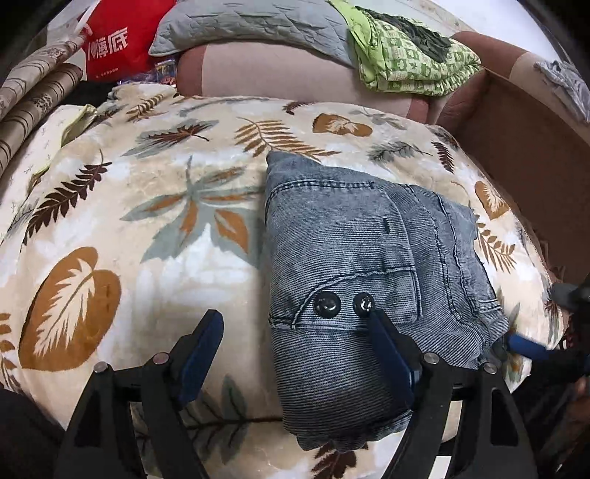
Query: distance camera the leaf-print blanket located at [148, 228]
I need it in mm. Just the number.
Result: 179
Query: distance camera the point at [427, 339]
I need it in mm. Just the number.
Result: 109
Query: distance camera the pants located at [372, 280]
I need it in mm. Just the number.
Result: 125
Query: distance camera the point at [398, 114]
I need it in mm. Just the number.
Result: 549
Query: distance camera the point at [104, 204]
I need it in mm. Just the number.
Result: 186
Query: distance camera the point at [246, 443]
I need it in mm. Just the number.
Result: 101
